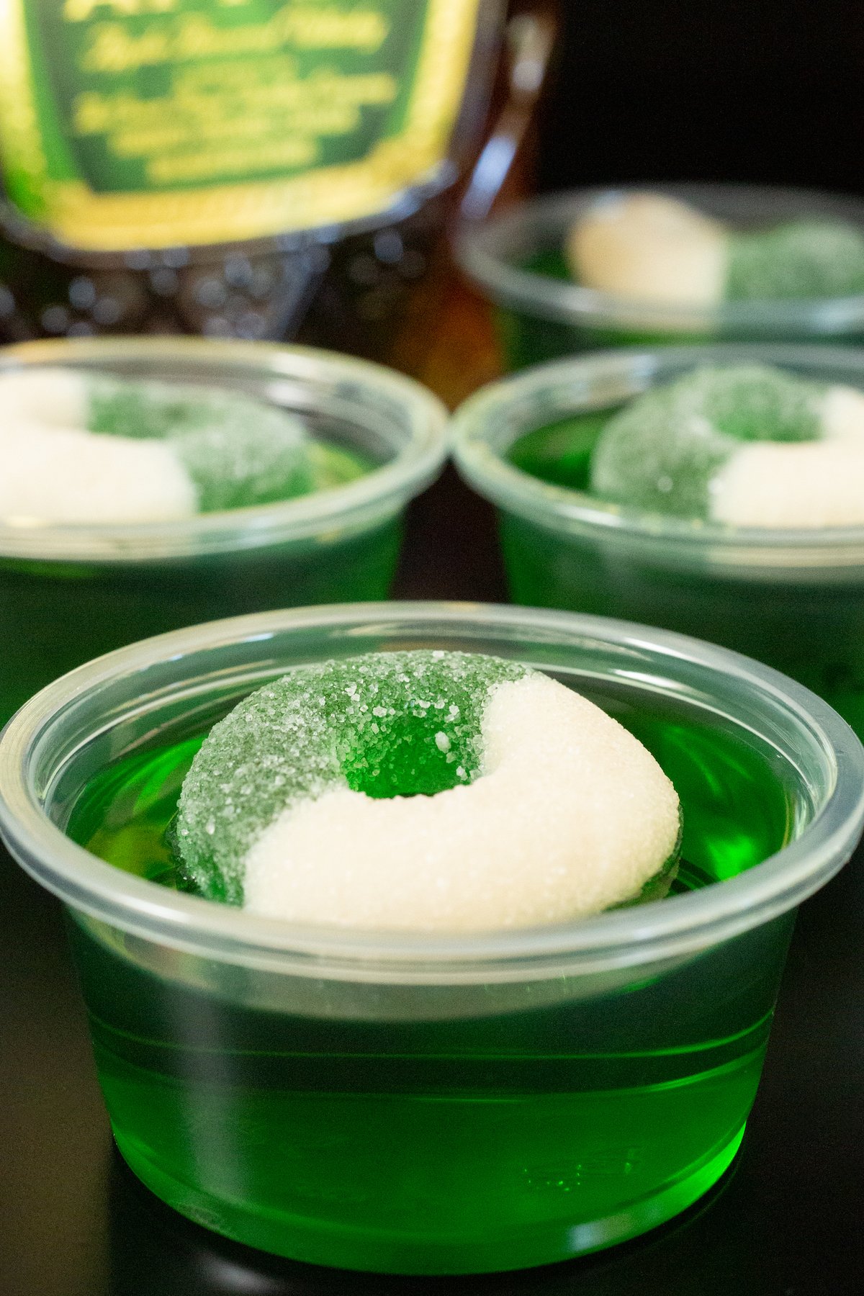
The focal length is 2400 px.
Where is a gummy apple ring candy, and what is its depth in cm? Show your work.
Location: (424, 798)
Edges: (183, 795), (677, 806)
Size in the image = √((677 - 183)² + (806 - 795)²) = 494 px
Physical size ≈ 3.7 cm
Distance = focal length × physical size / size in the image = 2400 × 3.7 / 494 = 18.0 cm
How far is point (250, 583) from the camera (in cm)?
23.4
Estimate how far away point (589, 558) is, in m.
0.24
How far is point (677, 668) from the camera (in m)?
0.21
